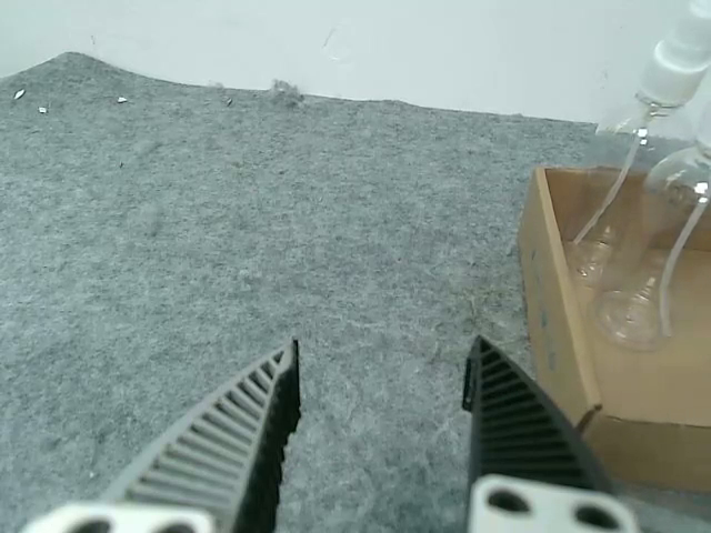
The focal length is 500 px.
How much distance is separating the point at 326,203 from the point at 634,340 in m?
0.178

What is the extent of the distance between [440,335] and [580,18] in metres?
0.258

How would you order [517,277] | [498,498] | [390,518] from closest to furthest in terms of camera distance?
[498,498]
[390,518]
[517,277]

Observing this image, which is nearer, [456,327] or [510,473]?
[510,473]

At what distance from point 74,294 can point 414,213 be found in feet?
0.621

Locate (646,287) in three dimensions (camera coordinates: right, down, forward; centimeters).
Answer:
(14.4, 0.8, 24.7)

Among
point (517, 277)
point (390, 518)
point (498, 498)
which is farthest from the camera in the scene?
point (517, 277)

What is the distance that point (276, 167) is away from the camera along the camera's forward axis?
331 millimetres

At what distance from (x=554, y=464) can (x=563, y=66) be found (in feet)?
1.139

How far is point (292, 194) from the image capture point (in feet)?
1.020

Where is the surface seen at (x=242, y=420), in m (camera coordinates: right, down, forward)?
(-0.021, 0.029, 0.097)

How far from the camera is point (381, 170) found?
0.324 metres

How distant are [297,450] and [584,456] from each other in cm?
13.5

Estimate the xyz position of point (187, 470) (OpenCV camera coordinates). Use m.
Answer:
(-0.028, 0.034, 0.084)

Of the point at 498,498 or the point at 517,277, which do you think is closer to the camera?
the point at 498,498

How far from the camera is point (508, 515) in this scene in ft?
0.240

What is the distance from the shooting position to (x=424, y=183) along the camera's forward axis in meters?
0.314

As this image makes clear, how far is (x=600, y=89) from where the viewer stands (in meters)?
0.369

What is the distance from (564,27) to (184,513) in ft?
1.253

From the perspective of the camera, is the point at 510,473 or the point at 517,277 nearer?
the point at 510,473

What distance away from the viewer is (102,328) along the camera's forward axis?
24.6 centimetres

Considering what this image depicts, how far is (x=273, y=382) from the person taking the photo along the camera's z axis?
0.109 meters

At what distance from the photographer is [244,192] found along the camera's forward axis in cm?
31.4
